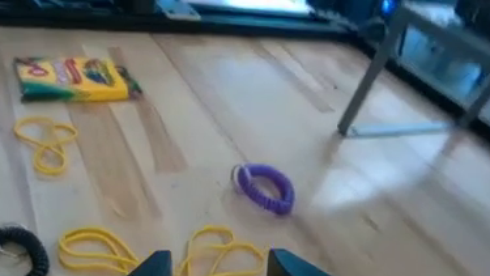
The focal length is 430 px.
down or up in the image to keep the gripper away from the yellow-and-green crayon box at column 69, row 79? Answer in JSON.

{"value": "down"}

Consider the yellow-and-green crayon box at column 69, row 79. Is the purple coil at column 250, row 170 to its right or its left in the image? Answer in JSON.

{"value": "right"}

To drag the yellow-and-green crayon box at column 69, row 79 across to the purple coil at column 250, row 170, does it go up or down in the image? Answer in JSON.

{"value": "down"}

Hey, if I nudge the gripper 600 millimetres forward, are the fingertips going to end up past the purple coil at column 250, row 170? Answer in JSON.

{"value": true}

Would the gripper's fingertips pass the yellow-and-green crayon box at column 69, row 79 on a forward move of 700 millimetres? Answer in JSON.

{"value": true}

